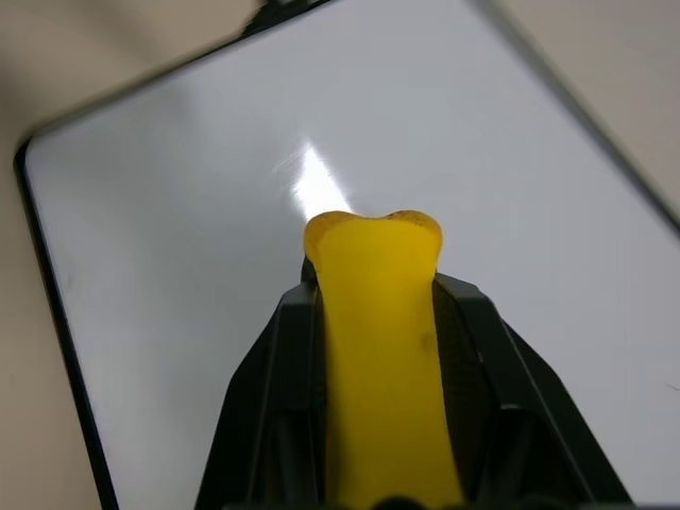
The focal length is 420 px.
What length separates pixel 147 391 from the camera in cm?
13.5

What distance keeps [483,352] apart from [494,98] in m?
0.132

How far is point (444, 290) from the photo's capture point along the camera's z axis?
8.7 cm

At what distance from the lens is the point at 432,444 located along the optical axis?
3.08 inches

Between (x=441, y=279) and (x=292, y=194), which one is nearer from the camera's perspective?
(x=441, y=279)

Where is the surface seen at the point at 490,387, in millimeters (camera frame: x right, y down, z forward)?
(24, 20, 64)

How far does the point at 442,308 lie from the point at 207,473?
0.174 ft

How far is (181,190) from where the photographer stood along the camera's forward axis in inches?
6.18

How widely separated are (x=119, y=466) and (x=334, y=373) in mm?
93

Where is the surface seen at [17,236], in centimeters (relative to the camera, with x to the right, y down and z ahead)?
(-11.8, -0.7, 15.4)

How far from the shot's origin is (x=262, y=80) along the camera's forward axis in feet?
0.558

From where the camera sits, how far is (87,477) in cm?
12.9

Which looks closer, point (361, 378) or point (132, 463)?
point (361, 378)

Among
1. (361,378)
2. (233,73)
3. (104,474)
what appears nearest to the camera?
(361,378)

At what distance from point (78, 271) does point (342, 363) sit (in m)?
0.115

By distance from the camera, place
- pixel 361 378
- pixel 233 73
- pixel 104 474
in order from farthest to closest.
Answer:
pixel 233 73
pixel 104 474
pixel 361 378

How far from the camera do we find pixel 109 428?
0.132 m

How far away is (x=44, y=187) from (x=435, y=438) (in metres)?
0.164

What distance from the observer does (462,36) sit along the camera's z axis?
176 millimetres

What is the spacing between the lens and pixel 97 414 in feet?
0.438

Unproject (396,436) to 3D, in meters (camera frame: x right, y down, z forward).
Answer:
(0.012, 0.034, 0.078)

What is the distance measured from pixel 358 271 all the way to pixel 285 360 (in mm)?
31

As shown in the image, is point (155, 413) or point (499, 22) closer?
point (155, 413)
